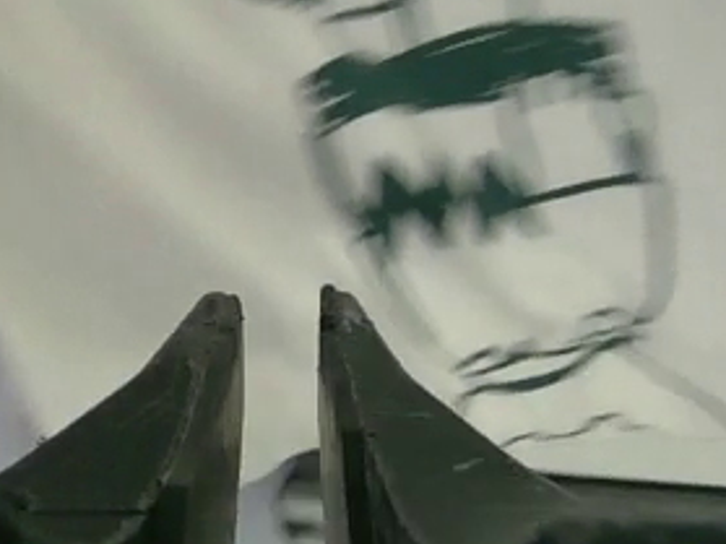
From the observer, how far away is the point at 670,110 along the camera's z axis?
0.226 meters

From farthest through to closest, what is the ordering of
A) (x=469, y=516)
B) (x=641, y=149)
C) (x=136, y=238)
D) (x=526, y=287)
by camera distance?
(x=136, y=238), (x=526, y=287), (x=641, y=149), (x=469, y=516)

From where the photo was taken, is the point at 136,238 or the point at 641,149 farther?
the point at 136,238

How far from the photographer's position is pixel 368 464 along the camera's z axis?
87 mm

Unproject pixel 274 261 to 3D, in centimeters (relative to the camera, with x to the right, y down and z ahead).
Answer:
(-2.5, -0.3, 28.5)

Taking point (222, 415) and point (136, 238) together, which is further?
point (136, 238)

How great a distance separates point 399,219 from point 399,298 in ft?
0.081

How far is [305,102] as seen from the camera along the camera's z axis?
0.830 ft

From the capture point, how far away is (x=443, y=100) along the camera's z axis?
24.1 centimetres

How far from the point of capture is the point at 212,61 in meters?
0.255

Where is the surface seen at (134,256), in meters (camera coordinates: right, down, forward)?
(-0.069, -0.005, 0.302)

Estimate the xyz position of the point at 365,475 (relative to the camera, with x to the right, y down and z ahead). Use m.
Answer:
(0.000, 0.016, 0.085)

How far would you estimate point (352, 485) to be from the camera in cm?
8.5

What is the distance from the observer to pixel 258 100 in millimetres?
257

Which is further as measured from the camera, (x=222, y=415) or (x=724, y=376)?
(x=724, y=376)

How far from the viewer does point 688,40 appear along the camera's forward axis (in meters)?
0.216

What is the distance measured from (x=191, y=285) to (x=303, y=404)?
5.1 cm

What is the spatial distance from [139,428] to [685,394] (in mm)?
221

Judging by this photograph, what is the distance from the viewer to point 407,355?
0.945 feet

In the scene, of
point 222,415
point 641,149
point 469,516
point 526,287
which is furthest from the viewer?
point 526,287

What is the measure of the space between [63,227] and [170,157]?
46mm

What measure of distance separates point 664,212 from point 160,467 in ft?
0.597
